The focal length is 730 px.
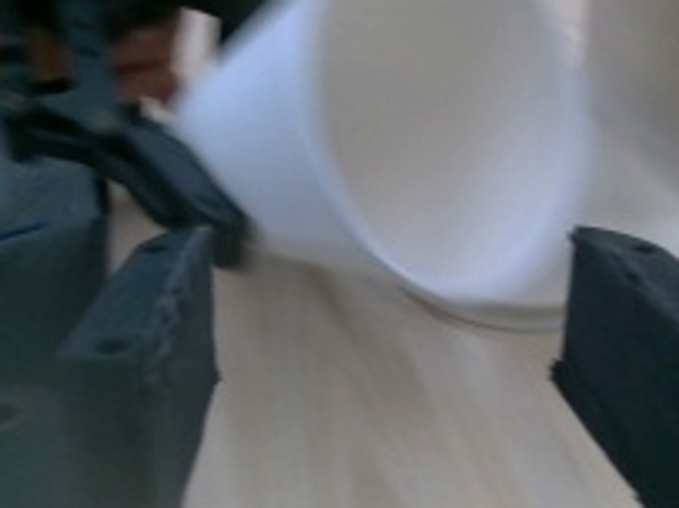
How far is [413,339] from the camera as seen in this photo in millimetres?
232

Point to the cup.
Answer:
[423, 121]

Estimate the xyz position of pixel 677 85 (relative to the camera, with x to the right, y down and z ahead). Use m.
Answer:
(0.113, -0.057, 0.244)

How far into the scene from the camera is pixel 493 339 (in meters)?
0.229

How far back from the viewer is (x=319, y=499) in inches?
7.65

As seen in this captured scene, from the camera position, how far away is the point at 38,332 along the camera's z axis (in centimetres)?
24.7

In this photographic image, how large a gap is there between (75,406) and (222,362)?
0.165m

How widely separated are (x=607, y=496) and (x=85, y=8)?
0.645 ft

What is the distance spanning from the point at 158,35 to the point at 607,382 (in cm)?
19.7

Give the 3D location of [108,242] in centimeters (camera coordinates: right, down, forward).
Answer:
(-8.8, -0.5, 27.7)

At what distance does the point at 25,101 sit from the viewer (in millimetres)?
196

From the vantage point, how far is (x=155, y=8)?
0.749 feet

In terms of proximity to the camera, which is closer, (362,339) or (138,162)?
(138,162)

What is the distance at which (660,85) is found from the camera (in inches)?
9.86

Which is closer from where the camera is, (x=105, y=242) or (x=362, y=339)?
(x=362, y=339)

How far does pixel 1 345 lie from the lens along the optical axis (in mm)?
243

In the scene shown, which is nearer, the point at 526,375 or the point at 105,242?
the point at 526,375

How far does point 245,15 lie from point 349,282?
0.095 metres
